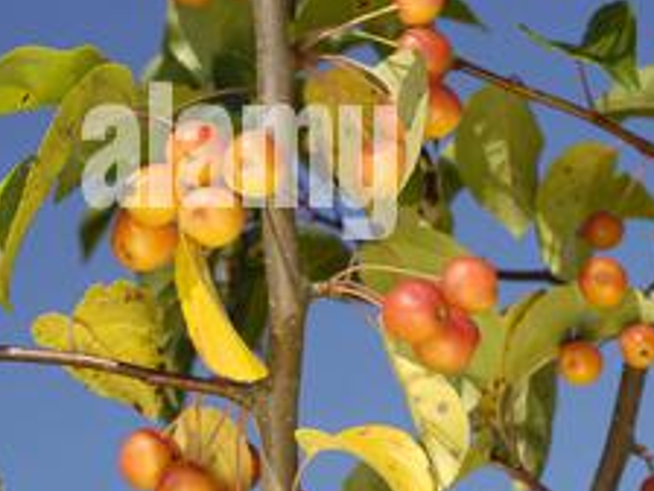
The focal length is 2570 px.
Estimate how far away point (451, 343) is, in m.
0.813
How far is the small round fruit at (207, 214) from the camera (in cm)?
77.0
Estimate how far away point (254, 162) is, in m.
0.769
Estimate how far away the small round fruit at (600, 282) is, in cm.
100.6
